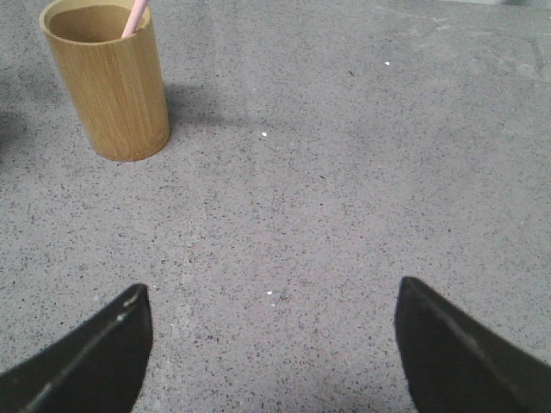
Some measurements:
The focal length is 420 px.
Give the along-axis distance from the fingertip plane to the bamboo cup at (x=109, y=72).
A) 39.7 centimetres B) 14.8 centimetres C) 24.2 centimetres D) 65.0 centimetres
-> C
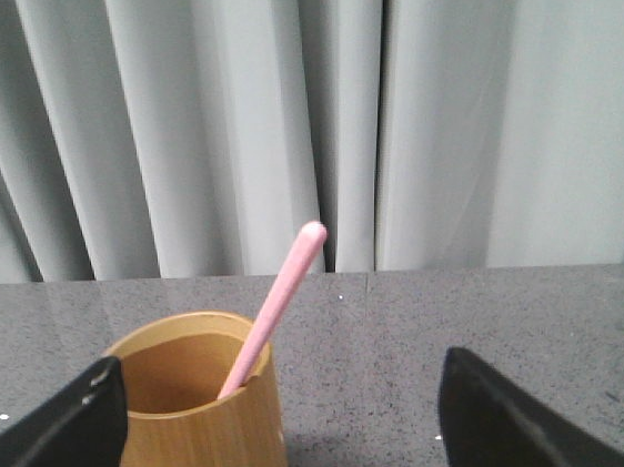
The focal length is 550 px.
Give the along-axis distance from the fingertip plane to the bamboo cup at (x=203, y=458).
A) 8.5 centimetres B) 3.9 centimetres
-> A
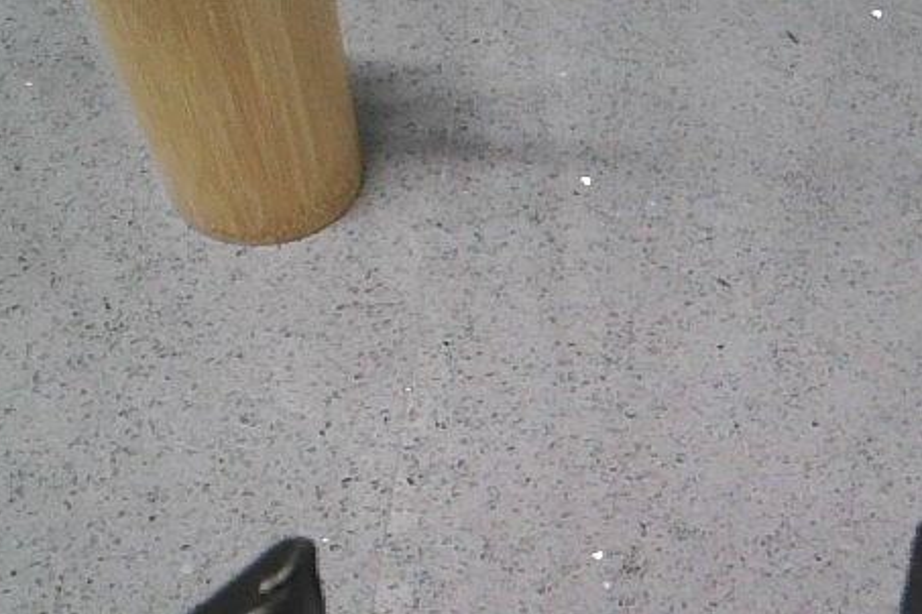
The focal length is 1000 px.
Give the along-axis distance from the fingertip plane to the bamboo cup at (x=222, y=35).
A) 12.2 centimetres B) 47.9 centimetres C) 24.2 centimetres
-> C
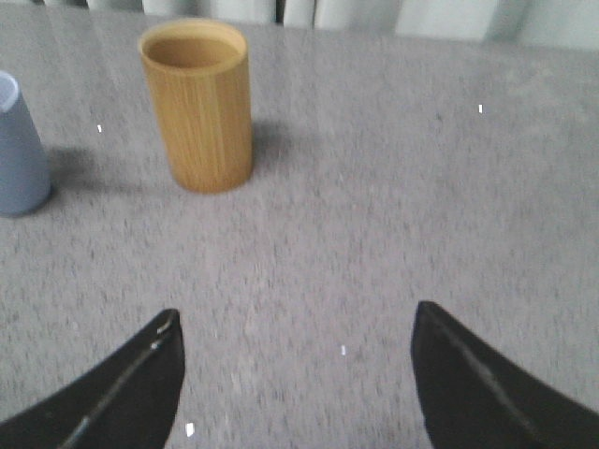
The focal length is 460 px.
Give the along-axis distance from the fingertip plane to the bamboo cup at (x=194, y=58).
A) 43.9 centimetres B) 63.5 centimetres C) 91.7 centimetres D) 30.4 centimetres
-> D
